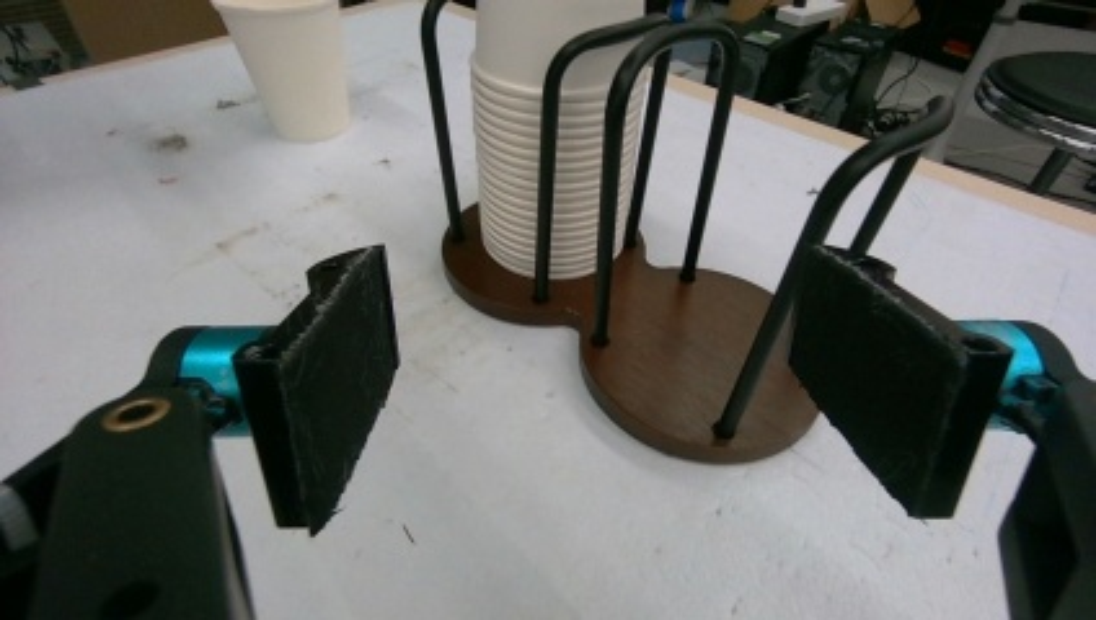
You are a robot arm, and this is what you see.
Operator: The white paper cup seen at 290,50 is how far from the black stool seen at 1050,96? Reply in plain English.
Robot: Somewhere around 98.4 cm.
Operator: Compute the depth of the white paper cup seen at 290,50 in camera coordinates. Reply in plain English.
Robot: Roughly 35.4 cm.
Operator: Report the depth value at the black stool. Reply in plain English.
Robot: 78.8 cm.
